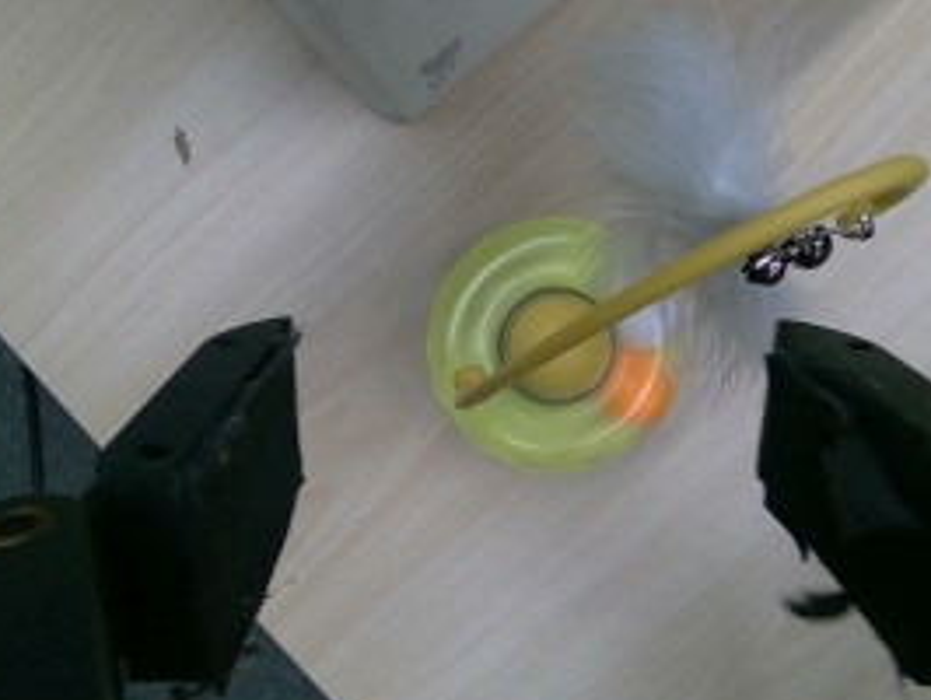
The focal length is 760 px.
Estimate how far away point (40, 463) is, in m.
0.980
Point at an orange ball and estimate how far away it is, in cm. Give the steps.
Position in the image: (635, 393)
Edges: (623, 421), (656, 355)
Span in the image = √((656 - 623)² + (421 - 355)²) = 74 px
Actual span ≈ 2.5 cm
Distance = focal length × actual span / span in the image = 760 × 2.5 / 74 = 25.7 cm
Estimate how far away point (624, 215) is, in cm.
30.1
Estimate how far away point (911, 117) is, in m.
0.293
